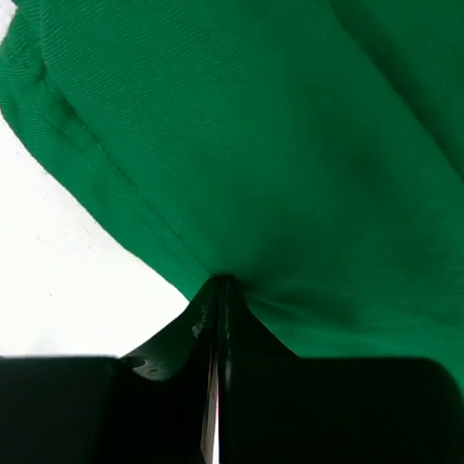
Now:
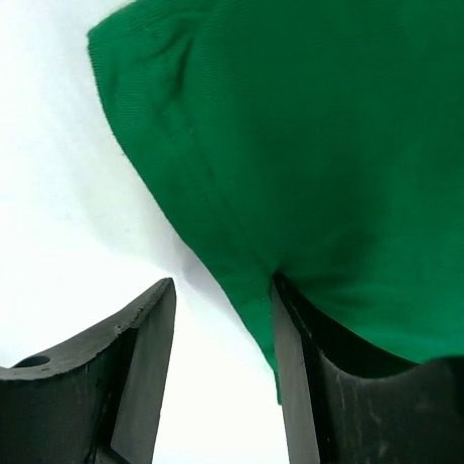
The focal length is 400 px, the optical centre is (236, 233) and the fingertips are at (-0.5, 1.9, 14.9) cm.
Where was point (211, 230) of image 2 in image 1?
[148, 237]
